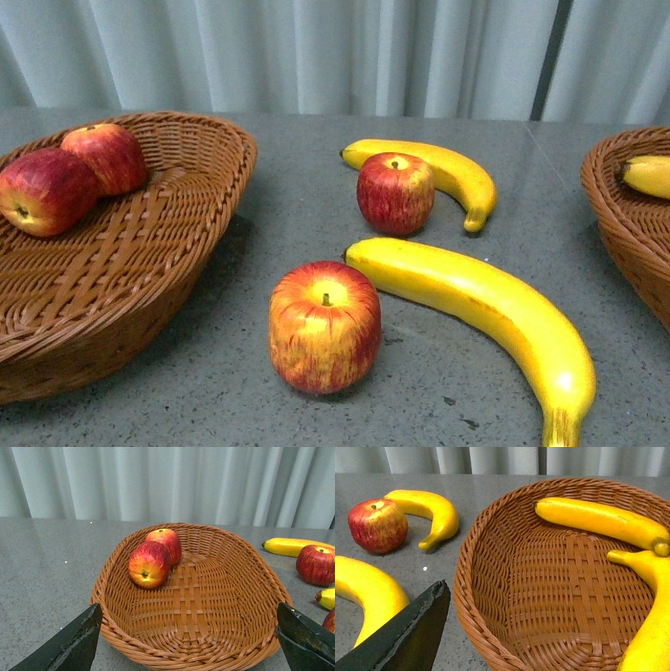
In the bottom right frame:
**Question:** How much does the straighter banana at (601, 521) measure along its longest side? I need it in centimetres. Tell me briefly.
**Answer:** It comes to about 18 cm.

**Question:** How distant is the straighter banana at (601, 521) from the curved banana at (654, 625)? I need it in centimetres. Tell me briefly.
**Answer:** Straight line: 17 cm.

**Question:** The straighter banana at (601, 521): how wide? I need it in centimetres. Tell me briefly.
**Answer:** That'd be about 4 cm.

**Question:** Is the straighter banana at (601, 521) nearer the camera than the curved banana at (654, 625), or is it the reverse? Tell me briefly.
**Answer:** Closer: the curved banana

